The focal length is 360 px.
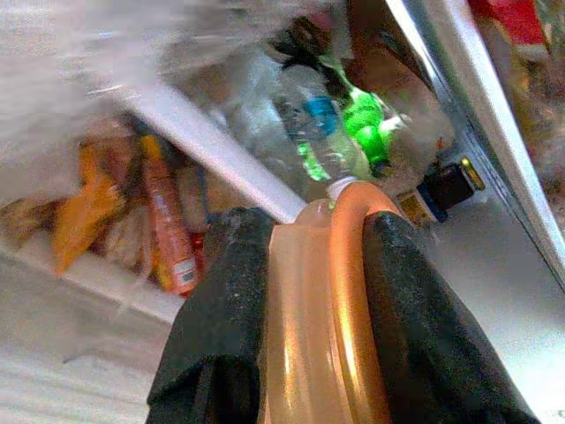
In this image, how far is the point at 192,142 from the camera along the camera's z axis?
209 millimetres

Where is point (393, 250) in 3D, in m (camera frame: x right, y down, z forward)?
(0.022, 0.008, 0.074)

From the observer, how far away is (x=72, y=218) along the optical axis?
0.323 m

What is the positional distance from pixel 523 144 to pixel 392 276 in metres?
0.211

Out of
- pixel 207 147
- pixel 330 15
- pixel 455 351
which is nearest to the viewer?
pixel 455 351

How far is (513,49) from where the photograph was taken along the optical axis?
0.590ft

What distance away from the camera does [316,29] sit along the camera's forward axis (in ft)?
1.379

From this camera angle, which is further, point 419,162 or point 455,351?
point 419,162

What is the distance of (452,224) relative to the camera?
2.035 ft

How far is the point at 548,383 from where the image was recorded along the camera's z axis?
0.439 meters

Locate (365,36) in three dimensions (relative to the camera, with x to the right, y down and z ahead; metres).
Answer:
(0.091, -0.202, 0.417)

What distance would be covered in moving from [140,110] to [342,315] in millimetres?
156

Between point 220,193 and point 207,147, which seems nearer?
point 207,147

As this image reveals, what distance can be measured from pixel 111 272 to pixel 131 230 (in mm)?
46

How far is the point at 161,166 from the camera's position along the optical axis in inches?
16.26

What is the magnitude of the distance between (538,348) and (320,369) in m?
0.522

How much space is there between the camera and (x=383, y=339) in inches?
2.58

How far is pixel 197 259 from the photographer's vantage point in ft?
1.388

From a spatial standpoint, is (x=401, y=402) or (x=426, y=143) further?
(x=426, y=143)

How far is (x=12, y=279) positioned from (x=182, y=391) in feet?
1.188

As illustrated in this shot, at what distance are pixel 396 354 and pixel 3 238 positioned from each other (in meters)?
0.354

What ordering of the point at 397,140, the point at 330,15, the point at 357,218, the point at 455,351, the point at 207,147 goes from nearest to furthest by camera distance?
1. the point at 455,351
2. the point at 357,218
3. the point at 207,147
4. the point at 330,15
5. the point at 397,140

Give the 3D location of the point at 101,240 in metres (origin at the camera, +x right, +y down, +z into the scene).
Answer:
(-0.184, 0.030, 0.359)
